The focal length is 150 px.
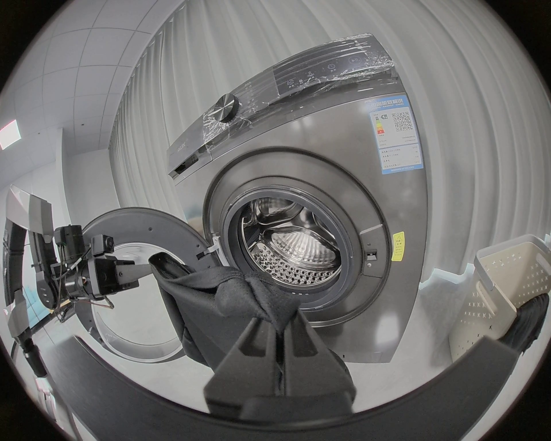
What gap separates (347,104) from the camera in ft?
0.565

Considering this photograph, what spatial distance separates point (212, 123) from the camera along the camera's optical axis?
0.910ft

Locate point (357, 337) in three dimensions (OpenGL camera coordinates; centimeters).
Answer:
(22.1, -31.9, -31.0)

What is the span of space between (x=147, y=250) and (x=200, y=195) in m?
0.195

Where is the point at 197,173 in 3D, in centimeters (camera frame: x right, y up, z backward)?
(-20.4, 12.2, -35.1)

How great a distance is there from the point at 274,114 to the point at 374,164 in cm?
18.0

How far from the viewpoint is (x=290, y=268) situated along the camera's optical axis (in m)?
0.539

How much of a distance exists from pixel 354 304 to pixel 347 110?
375 millimetres

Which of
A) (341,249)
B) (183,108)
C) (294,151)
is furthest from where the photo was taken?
(183,108)

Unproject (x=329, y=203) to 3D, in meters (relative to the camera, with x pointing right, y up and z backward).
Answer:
(0.093, 0.029, -0.251)

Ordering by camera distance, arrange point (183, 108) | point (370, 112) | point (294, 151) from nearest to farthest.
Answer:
point (370, 112)
point (294, 151)
point (183, 108)

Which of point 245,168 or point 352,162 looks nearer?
point 352,162

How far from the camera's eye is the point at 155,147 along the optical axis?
1.080 m

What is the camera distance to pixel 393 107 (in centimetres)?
14.5

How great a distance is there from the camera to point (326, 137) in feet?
0.671

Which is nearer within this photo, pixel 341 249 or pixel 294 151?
pixel 294 151

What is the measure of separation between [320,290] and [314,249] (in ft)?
0.824

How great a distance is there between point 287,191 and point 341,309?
0.302 meters

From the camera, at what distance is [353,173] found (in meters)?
0.209

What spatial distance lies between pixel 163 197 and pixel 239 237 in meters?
1.314

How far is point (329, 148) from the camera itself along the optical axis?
0.688ft

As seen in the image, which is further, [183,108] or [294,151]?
[183,108]

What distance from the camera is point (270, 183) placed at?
0.934 ft
